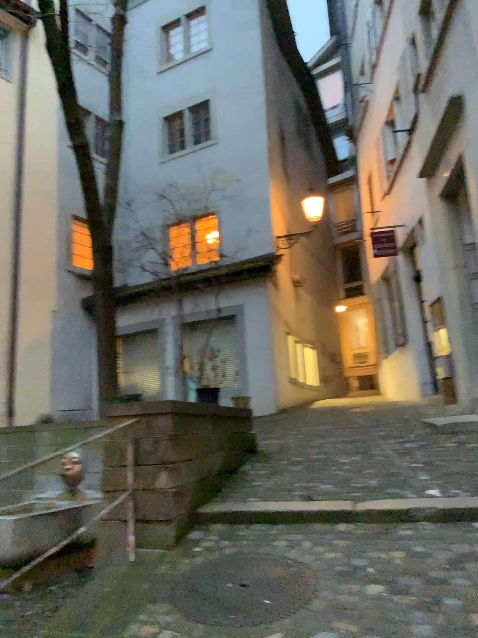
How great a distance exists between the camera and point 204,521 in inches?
137

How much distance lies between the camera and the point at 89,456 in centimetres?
340

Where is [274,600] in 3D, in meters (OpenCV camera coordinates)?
(0.17, 1.33, 2.44)

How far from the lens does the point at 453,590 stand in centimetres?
241

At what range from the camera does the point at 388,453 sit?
15.2 ft

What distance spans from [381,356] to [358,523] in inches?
41.8

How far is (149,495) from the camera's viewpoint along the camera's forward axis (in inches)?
134

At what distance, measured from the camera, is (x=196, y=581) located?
269 centimetres

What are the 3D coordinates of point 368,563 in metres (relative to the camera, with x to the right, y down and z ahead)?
(0.67, 1.29, 2.71)

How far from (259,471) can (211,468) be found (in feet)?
2.35

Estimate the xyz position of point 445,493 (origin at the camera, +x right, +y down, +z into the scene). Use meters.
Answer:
(1.35, 1.17, 3.43)

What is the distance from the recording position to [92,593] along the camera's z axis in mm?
2668

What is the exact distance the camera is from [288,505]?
346 centimetres

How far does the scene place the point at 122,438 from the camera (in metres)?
3.37
